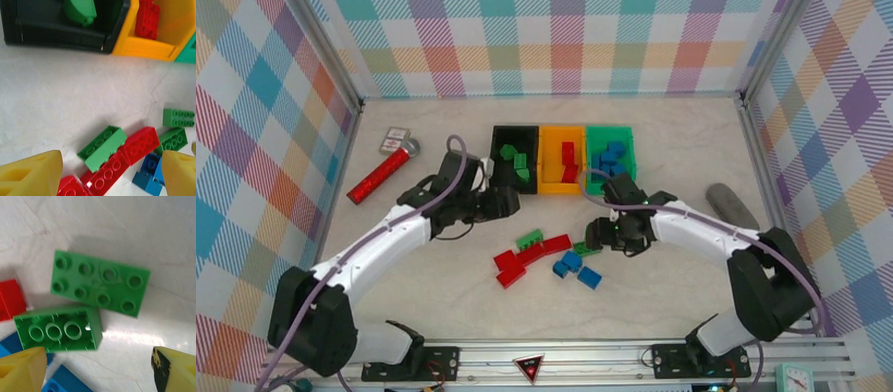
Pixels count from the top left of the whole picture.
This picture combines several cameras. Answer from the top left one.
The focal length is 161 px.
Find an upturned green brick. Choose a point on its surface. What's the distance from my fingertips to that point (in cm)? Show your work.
Where the fingertips would meet: at (112, 159), depth: about 9.3 cm
Upturned green brick: at (102, 147), depth: about 20.0 cm
Ahead = object depth - fingertip depth = 20.0 - 9.3 = 10.7 cm
Right of the fingertips: about -1.1 cm
Down from the fingertips: about 2.7 cm
Distance = sqrt(ahead^2 + right^2 + down^2) = sqrt(10.7^2 + (-1.1)^2 + 2.7^2) = 11.1 cm
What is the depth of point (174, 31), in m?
0.26
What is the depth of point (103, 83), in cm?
24.0
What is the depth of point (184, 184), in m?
0.07
